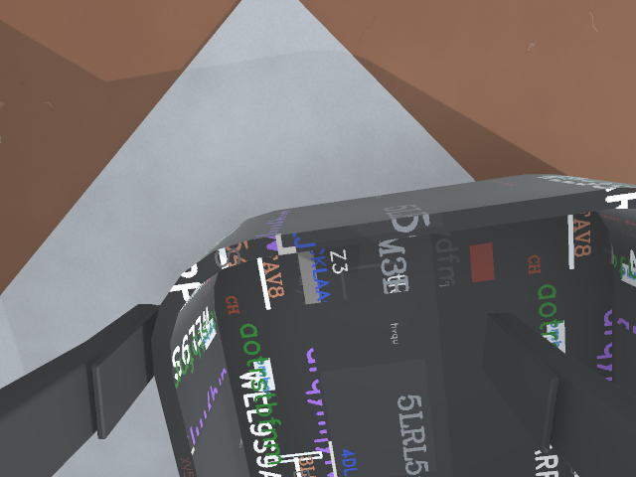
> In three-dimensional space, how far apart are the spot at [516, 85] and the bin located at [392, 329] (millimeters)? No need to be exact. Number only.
107
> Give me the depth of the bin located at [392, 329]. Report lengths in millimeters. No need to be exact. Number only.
179
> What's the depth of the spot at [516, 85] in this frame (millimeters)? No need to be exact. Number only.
161
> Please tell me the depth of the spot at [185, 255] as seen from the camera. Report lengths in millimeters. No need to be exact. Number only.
177
